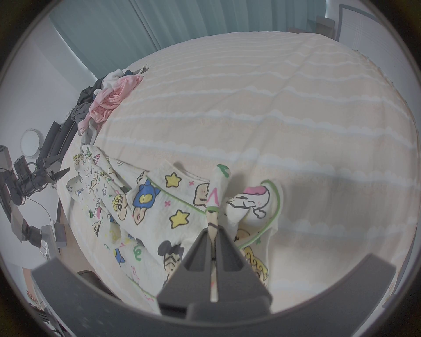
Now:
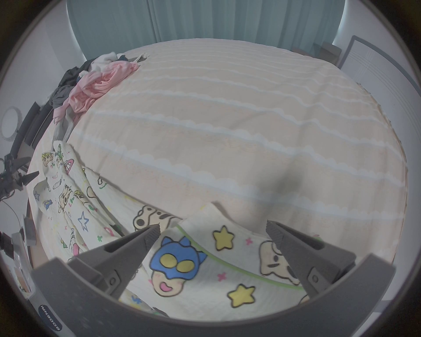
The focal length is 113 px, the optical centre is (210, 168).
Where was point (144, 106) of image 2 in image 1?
[148, 109]
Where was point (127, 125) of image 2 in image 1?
[136, 124]
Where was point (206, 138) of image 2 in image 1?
[187, 121]
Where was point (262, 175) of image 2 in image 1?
[227, 140]
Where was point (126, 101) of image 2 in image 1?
[135, 107]
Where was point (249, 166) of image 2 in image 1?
[217, 135]
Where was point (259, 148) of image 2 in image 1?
[227, 120]
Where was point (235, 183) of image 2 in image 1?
[205, 148]
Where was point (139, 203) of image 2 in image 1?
[142, 170]
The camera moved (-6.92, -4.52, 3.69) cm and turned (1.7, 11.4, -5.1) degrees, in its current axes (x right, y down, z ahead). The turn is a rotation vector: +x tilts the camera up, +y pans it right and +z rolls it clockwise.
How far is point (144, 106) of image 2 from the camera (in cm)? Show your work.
Same point in image 1: (148, 109)
Lens distortion: too large to triangulate
Estimated depth ≈ 19.5 cm
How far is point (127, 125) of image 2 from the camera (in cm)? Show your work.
Same point in image 1: (136, 124)
Lens distortion: too large to triangulate
Estimated depth ≈ 17.7 cm
